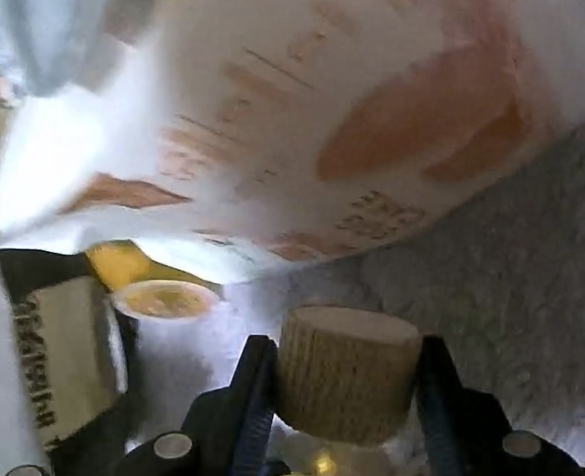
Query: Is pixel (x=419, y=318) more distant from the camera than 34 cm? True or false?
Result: False
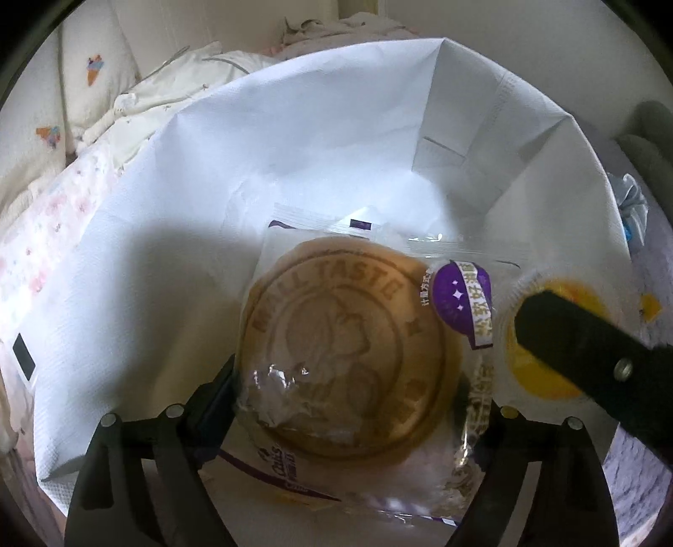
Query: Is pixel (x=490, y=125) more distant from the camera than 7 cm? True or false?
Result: True
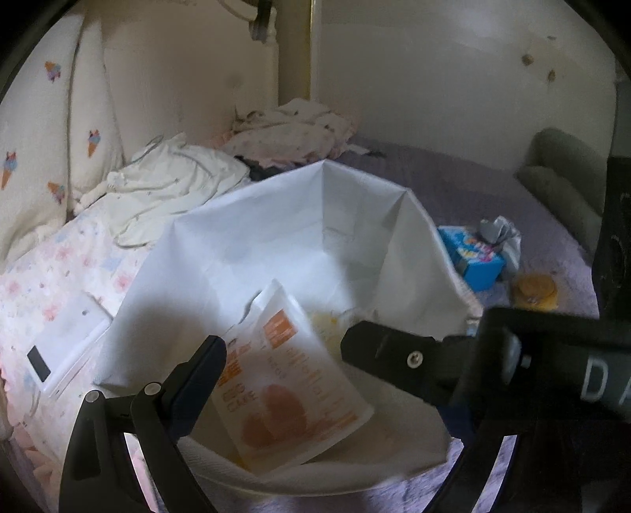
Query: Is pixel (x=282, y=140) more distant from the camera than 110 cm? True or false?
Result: False
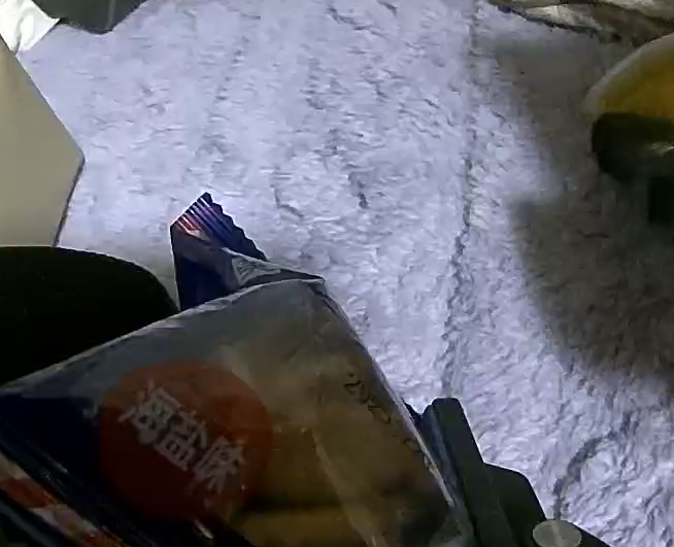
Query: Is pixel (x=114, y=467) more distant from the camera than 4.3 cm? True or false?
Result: True
